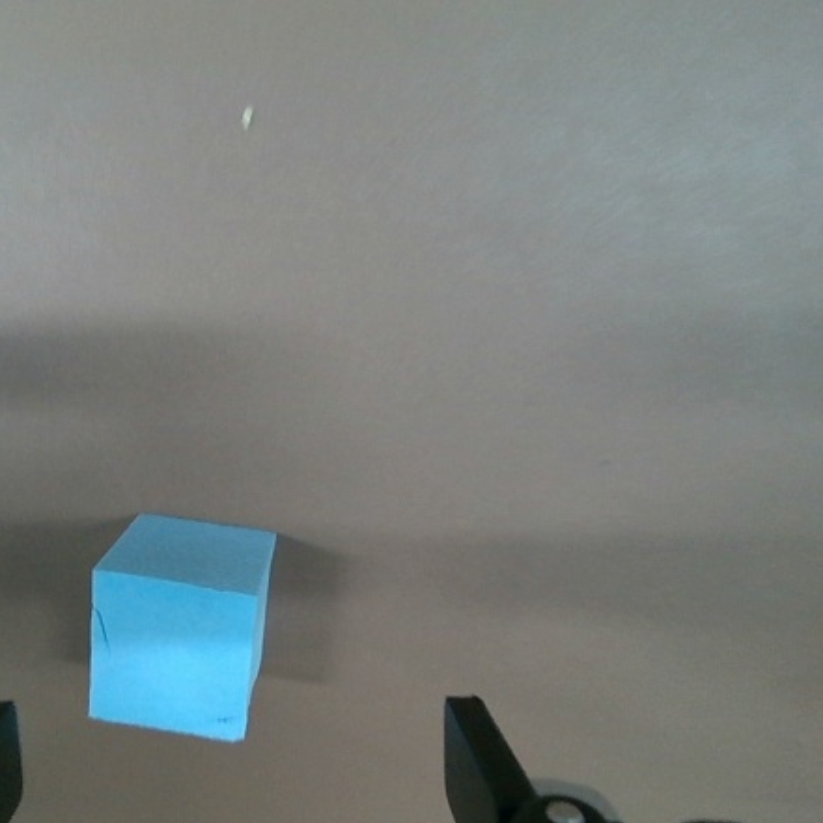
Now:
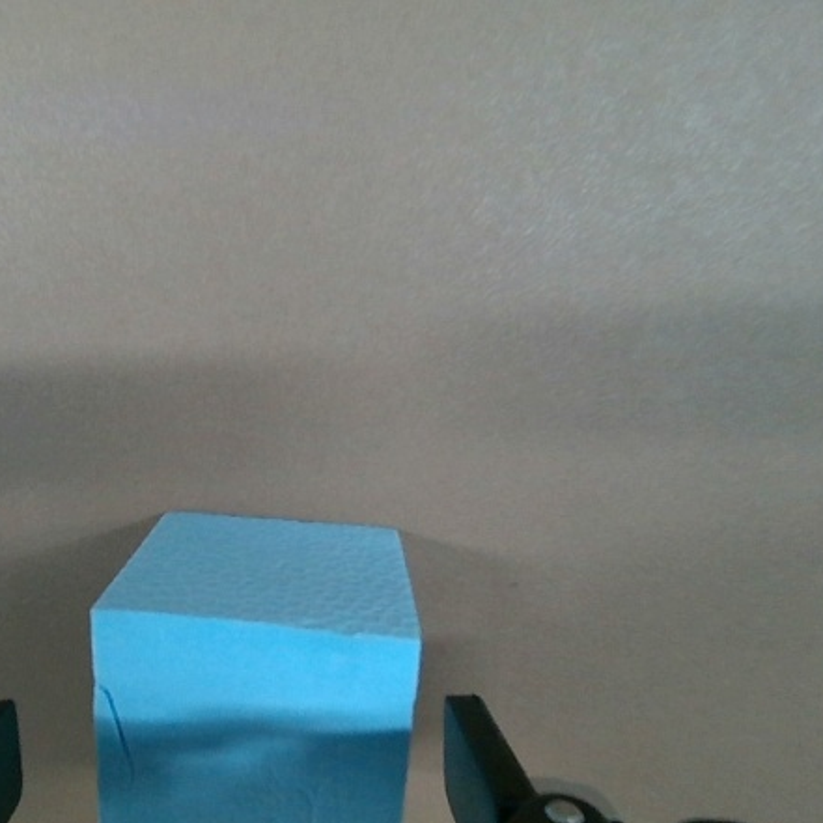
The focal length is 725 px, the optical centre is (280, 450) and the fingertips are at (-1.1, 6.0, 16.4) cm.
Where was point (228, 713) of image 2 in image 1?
[160, 631]
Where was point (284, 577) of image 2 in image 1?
[198, 558]
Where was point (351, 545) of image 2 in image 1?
[244, 541]
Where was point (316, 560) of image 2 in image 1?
[219, 549]
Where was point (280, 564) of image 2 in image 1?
[198, 550]
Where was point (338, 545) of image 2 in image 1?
[236, 541]
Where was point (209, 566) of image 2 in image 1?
[160, 549]
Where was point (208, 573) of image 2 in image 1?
[158, 553]
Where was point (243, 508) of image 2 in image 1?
[186, 514]
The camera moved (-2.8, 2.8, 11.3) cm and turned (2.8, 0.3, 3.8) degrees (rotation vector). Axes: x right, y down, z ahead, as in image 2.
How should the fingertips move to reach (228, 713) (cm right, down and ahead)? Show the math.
In image 1: (160, 631)
Lens distortion: small
Corrected for the turn = (160, 631) rotated by (-2.8, -0.3, -3.8) degrees = (168, 677)
Shift in x = 168 - 228 = -60 px
Pixels from centre = 168 - 280 = -112 px
Depth = (focal length * move right - pixels from centre * move ahead) / shift = (725 * (-2.8) - (-112) * 11.3) / (-60) = (-2030 - (-1265.6)) / (-60) = -764.4 / (-60) = 12.7 cm
Right of the camera = (x - centre x) * depth / focal length = (228 - 280) * 12.7 / 725 = -0.9 cm
Down from the camera = (y - centre y) * depth / focal length = (713 - 450) * 12.7 / 725 = 4.6 cm
Offset = (right, down, depth) - fingertips = (-0.9, 4.6, 12.7) - (-1.1, 6.0, 16.4) = (0.2, -1.4, -3.7) cm
If I closed now, would that point be between the fingertips? maybe
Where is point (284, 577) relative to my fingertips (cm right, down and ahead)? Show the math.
In image 1: (198, 558)
Lens distortion: small
Corrected for the turn = (198, 558) rotated by (-2.8, -0.3, -3.8) degrees = (202, 600)
Shift in x = 202 - 284 = -82 px
Pixels from centre = 202 - 280 = -78 px
Depth = (focal length * move right - pixels from centre * move ahead) / shift = (725 * (-2.8) - (-78) * 11.3) / (-82) = (-2030 - (-881.4)) / (-82) = -1148.6 / (-82) = 14.0 cm
Right of the camera = (x - centre x) * depth / focal length = (284 - 280) * 14.0 / 725 = 0.1 cm
Down from the camera = (y - centre y) * depth / focal length = (577 - 450) * 14.0 / 725 = 2.5 cm
Offset = (right, down, depth) - fingertips = (0.1, 2.5, 14.0) - (-1.1, 6.0, 16.4) = (1.2, -3.5, -2.4) cm
If I closed now, would that point be between the fingertips? no
